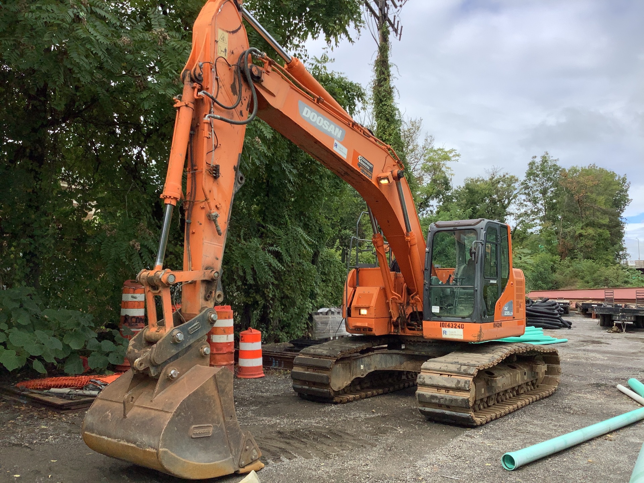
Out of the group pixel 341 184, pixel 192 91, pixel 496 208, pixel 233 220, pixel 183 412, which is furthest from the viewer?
pixel 496 208

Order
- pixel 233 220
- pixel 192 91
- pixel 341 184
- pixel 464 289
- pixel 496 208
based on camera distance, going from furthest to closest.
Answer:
pixel 496 208 > pixel 341 184 > pixel 233 220 > pixel 464 289 > pixel 192 91

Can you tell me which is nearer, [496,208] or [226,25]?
[226,25]

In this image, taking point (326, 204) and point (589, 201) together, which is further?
point (589, 201)

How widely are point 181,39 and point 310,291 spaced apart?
681cm

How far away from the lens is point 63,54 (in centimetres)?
686

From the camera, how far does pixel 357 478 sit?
15.1 feet

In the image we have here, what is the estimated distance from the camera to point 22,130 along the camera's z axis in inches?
322

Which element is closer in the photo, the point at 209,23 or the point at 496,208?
the point at 209,23

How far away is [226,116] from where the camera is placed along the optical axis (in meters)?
5.27

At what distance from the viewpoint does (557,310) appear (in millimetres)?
19969

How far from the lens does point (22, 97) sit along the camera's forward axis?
8.34m

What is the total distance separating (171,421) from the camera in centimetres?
392

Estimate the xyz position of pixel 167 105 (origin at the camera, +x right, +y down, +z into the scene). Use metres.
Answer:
(-2.18, -1.93, 7.62)

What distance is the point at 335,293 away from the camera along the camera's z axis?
1448 centimetres

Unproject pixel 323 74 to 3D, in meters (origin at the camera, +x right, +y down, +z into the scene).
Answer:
(0.04, -3.87, 12.52)

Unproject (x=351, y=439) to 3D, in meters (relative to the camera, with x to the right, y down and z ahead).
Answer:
(0.32, 2.13, 5.81)

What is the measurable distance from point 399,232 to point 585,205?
1868 inches

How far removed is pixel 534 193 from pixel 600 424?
49112 millimetres

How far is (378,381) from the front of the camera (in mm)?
8734

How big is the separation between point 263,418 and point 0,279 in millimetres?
4657

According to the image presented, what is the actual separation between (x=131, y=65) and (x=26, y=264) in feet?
11.6

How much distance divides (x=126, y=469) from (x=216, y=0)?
14.5 ft
